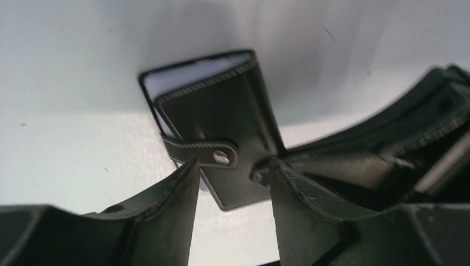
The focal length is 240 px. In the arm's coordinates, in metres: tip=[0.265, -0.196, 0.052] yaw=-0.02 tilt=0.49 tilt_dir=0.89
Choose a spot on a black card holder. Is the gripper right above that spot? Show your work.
Black card holder: at (206, 95)
Going straight down, the gripper lands at: (230, 156)
Gap right in the picture ~ -0.012 m
Gap up in the picture ~ 0.041 m
Picture right, in the arm's axes = (cos(yaw), sin(yaw)) = (cos(-0.02), sin(-0.02)) = (1.000, -0.020)
Picture up, in the arm's axes = (-sin(yaw), cos(yaw)) = (0.020, 1.000)
Move = gap right * picture right + gap up * picture up = -0.012 * (1.000, -0.020) + 0.041 * (0.020, 1.000) = (-0.011, 0.041) m
Goal = tip + move = (0.265, -0.196) + (-0.011, 0.041) = (0.254, -0.155) m
Length of the move = sqrt((-0.011)**2 + 0.041**2) = 0.042 m
Lined up (within 0.02 m)? 0.042 >= 0.02, so no
